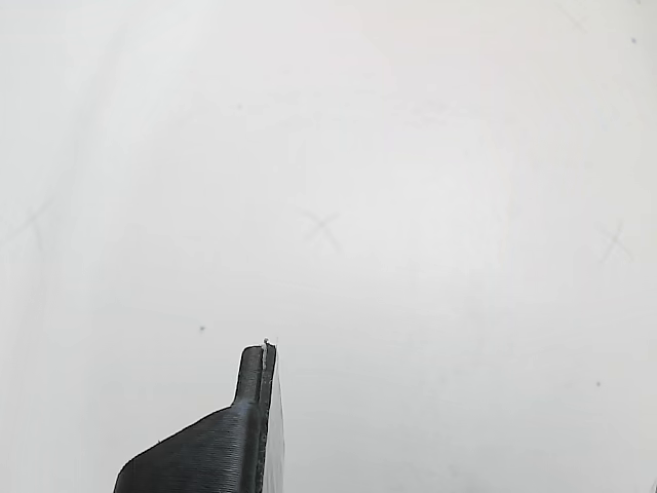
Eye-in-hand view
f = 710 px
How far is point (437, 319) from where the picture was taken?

228 mm, roughly.

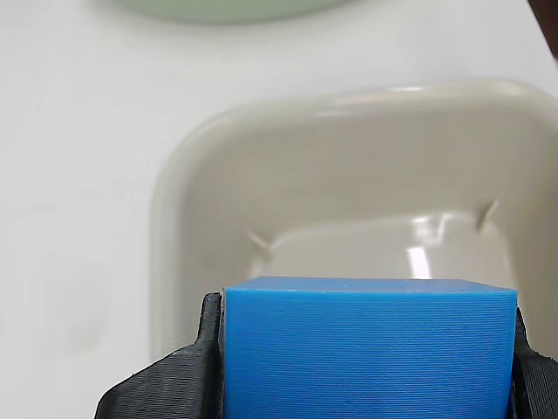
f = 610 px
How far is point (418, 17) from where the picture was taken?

382 mm, roughly.

